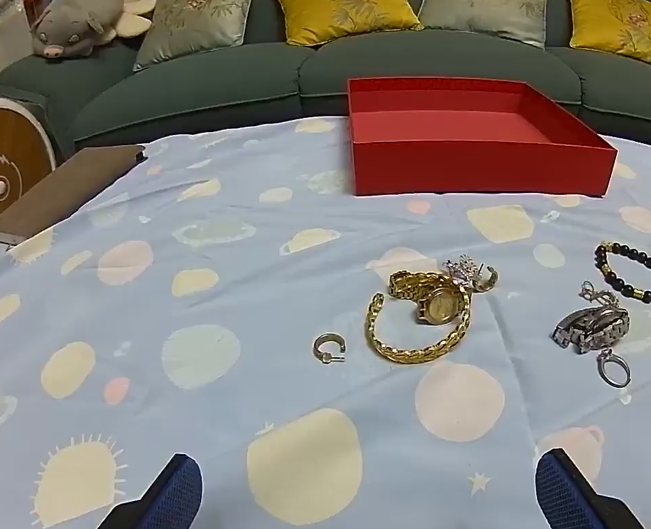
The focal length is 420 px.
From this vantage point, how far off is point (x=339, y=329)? approximately 23.5 centimetres
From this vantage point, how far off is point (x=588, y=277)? approximately 24.9 centimetres
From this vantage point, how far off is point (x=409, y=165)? approximately 33.1 centimetres
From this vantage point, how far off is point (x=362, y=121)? approximately 49.7 centimetres
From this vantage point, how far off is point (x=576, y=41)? approximately 106.9 centimetres
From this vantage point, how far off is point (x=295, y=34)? approximately 117.3 centimetres
